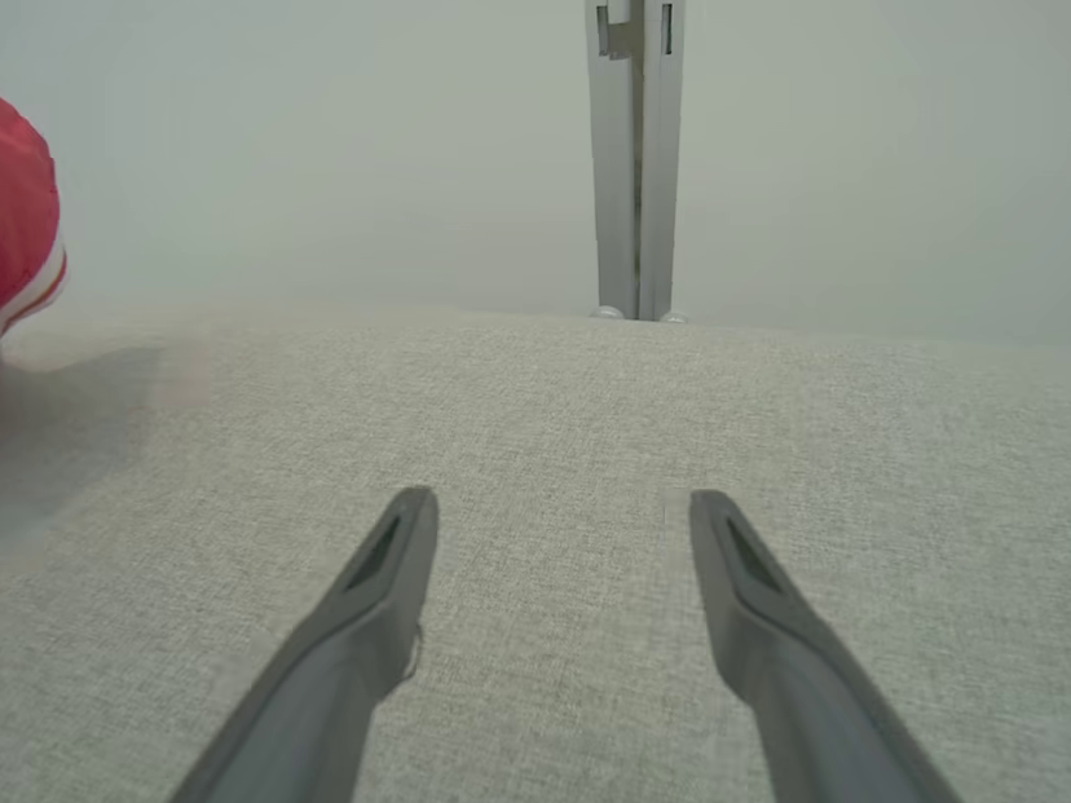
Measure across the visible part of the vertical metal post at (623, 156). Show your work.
Real size ≈ 7.9 cm
Endpoints: (591, 156), (679, 156)
Apparent size = 679 - 591 = 88 px
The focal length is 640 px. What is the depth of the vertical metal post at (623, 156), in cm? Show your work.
Depth = focal length * real size / apparent size = 640 * 7.9 / 88 = 57.5 cm
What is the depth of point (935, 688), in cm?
16.0
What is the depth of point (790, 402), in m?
0.272
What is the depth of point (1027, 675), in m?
0.160
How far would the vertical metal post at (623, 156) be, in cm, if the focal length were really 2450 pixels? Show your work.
Depth = focal length * real size / apparent size = 2450 * 7.9 / 88 = 219.9 cm
